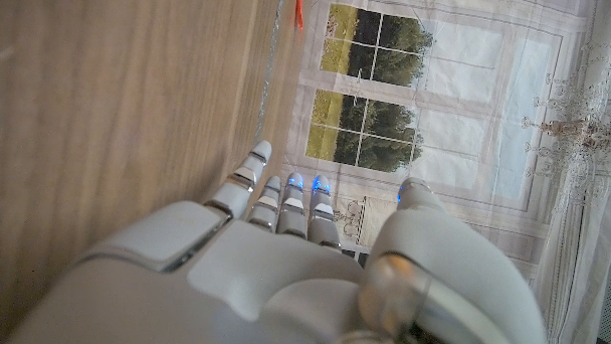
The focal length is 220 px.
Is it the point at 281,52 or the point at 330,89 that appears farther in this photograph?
the point at 330,89

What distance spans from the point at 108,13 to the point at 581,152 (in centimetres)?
84.4

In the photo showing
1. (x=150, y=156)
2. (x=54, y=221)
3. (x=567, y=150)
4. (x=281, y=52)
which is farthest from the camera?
(x=567, y=150)

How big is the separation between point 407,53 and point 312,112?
26.0 centimetres

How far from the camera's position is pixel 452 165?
20.66 inches

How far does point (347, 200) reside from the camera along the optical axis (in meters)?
0.534

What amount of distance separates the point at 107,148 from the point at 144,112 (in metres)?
0.022

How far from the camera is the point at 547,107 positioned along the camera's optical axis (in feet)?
1.695

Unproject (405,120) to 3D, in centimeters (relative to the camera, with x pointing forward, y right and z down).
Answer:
(53.0, 24.1, -11.4)

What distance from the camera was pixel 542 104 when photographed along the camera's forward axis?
51.7cm

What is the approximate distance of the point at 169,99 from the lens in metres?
0.118

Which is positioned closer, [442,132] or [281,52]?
[281,52]

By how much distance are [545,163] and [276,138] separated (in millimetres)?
639

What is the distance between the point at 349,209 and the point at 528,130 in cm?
46.5

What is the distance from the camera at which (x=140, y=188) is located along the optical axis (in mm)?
108

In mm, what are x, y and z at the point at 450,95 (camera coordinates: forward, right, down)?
(525, 347, -169)

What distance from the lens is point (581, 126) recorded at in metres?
0.493

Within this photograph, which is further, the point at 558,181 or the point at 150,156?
the point at 558,181

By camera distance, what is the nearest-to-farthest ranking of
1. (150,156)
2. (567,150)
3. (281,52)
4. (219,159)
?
(150,156) → (219,159) → (281,52) → (567,150)

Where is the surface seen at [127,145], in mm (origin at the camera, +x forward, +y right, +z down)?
(97, -74, -10)

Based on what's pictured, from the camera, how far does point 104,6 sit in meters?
0.079

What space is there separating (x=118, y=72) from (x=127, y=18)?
0.062ft

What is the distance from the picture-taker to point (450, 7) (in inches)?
20.68
